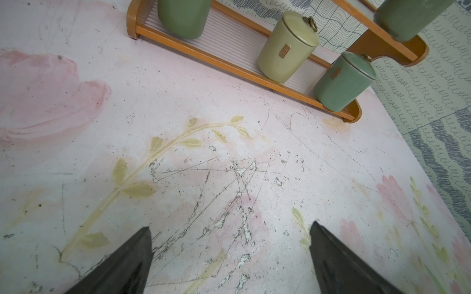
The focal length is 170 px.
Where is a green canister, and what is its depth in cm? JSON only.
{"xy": [182, 14], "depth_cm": 24.0}
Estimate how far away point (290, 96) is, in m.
0.33
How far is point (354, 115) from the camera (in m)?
0.39
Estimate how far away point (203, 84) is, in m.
0.27
